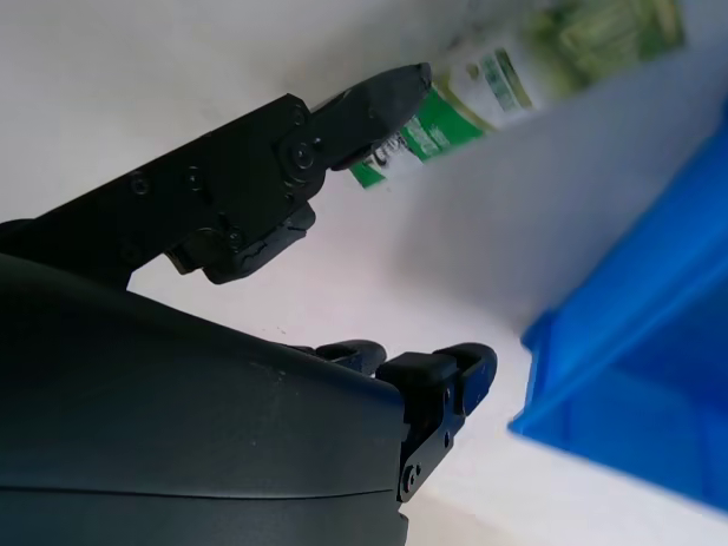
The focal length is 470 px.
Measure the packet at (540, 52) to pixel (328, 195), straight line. 0.153 metres
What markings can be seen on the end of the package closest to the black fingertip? It has a green band with white markings on it.
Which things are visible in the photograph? A black robotic hand, a green and white package, and a blue container
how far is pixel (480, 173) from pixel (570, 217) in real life 0.054 metres
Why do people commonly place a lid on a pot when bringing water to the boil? A lid traps heat and steam, so the water boils sooner.
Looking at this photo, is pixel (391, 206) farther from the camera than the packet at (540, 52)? yes
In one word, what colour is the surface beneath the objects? White
